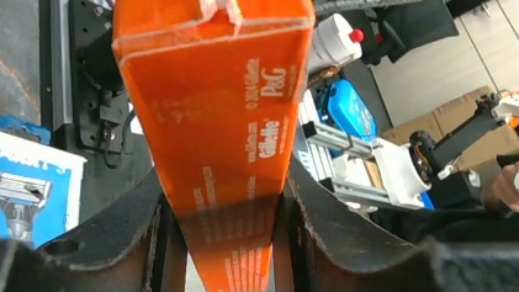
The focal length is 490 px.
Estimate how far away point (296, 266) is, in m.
0.077
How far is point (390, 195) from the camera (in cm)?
104.0
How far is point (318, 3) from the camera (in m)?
0.144
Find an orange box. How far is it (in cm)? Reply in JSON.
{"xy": [213, 15], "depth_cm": 5.7}
